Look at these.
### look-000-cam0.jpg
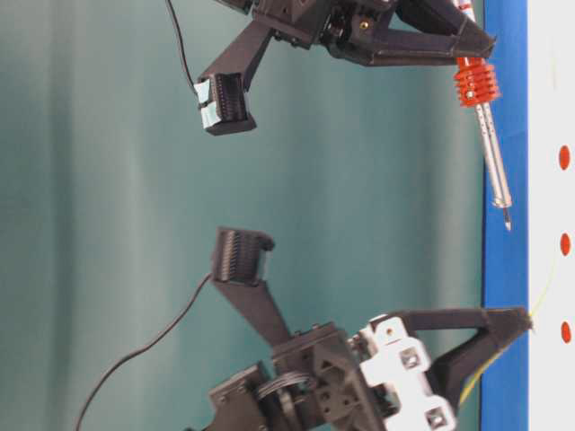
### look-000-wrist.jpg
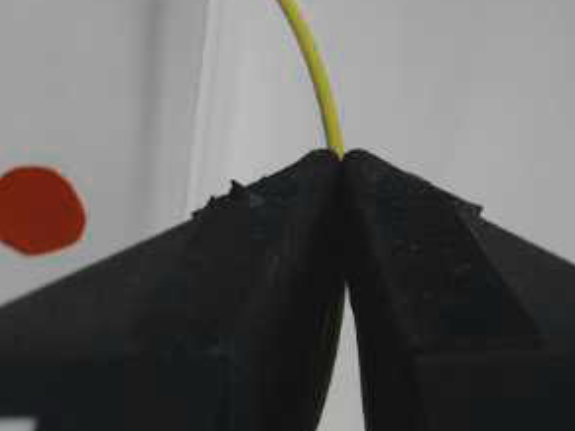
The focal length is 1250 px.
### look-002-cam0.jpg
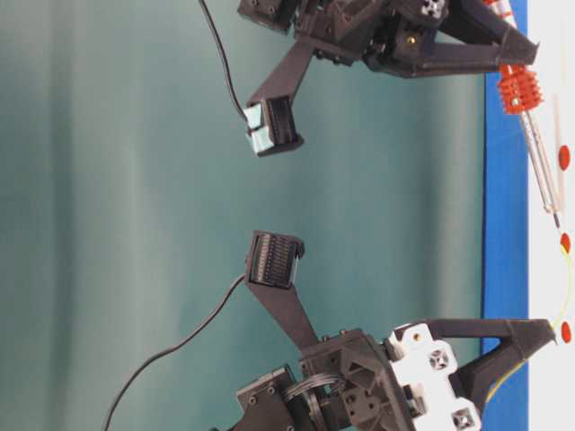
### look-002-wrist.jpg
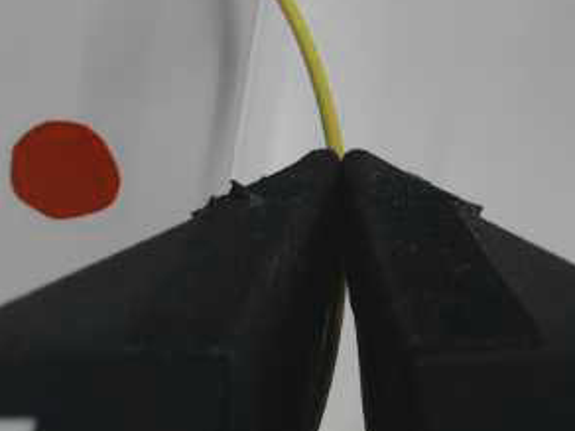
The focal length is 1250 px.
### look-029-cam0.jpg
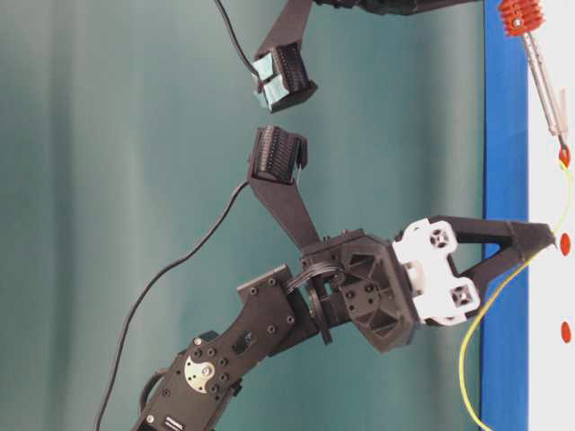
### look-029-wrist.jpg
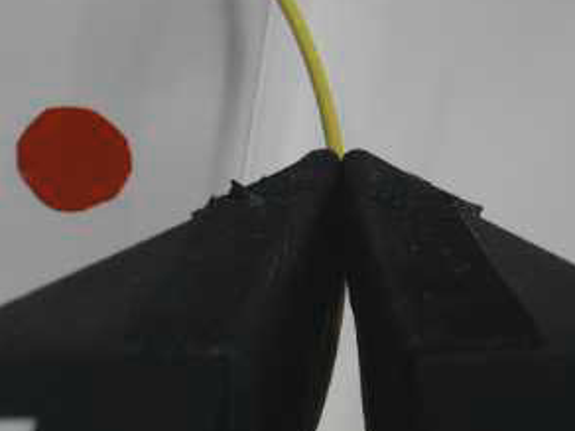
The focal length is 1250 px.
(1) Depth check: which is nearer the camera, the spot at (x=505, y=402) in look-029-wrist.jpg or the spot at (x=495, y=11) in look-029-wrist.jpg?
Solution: The spot at (x=505, y=402) in look-029-wrist.jpg.
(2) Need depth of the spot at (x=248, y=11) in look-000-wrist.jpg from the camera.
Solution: 229 mm.
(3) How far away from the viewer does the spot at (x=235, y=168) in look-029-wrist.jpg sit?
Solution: 193 mm.
